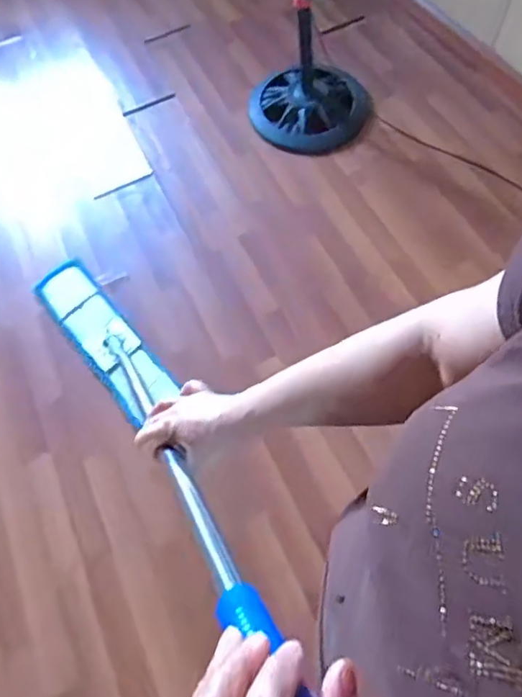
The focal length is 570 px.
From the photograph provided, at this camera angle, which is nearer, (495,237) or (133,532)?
(133,532)

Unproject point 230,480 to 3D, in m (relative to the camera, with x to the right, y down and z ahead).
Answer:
(-0.069, 0.280, 1.360)

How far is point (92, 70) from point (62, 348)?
1.16 m

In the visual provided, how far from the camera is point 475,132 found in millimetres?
1682

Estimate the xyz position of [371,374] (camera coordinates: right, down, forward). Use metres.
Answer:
(0.090, 0.017, 0.478)

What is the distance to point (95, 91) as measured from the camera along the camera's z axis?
6.026 ft

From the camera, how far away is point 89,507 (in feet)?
4.53

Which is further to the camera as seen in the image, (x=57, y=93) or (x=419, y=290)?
(x=57, y=93)

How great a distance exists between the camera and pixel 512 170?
161.7 cm

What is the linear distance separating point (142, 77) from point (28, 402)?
1172 mm

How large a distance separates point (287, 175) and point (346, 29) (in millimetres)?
736

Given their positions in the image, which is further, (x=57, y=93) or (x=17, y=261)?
(x=57, y=93)

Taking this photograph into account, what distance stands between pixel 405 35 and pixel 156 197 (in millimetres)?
1020

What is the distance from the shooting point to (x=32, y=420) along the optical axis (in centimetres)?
143.2

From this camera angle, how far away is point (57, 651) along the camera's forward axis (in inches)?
50.47

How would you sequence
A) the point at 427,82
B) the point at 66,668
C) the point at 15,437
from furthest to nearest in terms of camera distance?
the point at 427,82 > the point at 15,437 > the point at 66,668

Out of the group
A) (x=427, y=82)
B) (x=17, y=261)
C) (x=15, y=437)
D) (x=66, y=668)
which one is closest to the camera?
(x=66, y=668)

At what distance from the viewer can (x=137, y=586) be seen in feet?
4.43

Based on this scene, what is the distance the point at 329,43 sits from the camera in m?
1.90

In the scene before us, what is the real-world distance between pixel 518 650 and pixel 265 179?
1.52 metres

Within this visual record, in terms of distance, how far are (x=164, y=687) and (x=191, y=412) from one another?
93.9cm

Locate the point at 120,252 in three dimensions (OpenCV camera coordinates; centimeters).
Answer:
(-39.3, -27.5, 156.5)

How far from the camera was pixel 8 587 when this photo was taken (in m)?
1.34
